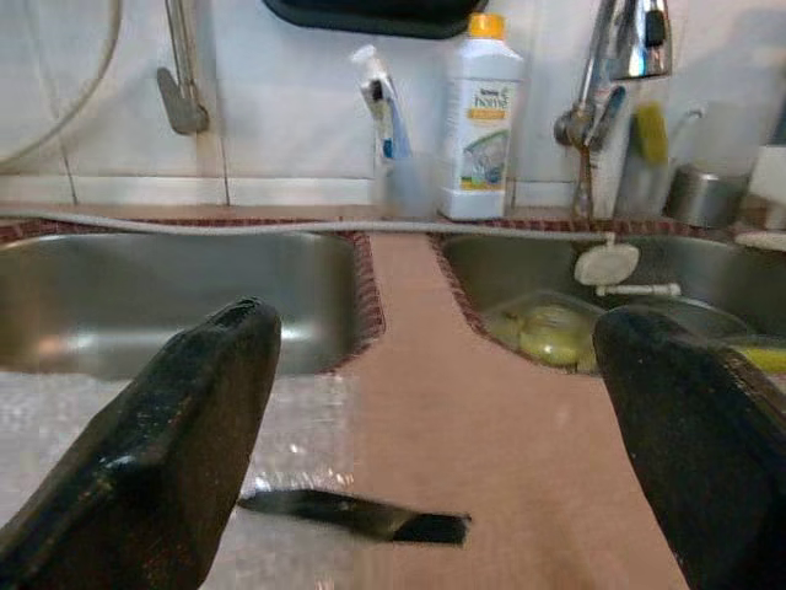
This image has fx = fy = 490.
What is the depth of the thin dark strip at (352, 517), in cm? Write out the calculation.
True span ≈ 1.5 cm
Edges: (350, 533), (357, 495)
Span in the image = √((357 − 350)² + (533 − 495)²) = 39 px
Depth = focal length × true span / span in the image = 490 × 1.5 / 39 = 18.8 cm
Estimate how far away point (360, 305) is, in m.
0.403
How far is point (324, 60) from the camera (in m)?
0.586
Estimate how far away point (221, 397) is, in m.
0.072
